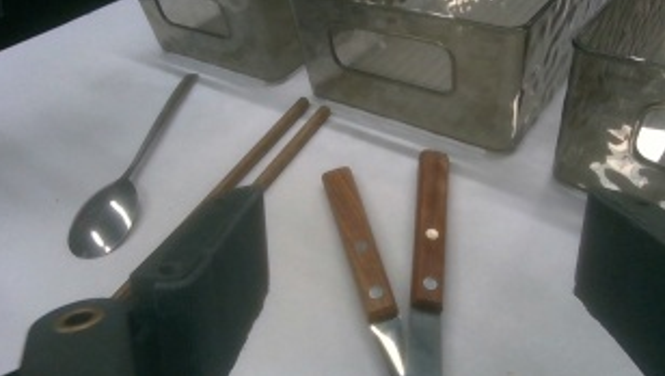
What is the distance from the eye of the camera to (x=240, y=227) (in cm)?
8.4

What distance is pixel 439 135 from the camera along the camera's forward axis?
0.274 meters

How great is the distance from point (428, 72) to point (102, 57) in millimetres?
318

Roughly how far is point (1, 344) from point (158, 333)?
21.1 cm

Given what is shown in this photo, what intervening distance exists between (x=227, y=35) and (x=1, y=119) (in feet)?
0.625

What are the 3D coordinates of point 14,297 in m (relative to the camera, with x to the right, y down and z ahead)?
(-0.157, 0.054, 0.248)

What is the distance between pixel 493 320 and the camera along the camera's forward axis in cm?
18.8

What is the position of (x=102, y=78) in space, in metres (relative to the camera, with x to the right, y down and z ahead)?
(-0.190, -0.091, 0.409)

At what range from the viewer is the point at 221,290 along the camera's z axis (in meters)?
0.075

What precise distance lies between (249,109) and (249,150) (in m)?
0.052

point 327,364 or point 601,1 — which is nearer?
point 327,364

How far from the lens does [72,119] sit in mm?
368

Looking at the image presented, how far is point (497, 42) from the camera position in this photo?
21.0cm

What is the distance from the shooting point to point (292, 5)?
0.935ft

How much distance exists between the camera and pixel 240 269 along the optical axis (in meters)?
0.084

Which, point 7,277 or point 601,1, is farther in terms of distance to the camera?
point 601,1

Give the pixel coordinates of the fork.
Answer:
(361, 256)

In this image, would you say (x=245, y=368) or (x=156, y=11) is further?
(x=156, y=11)
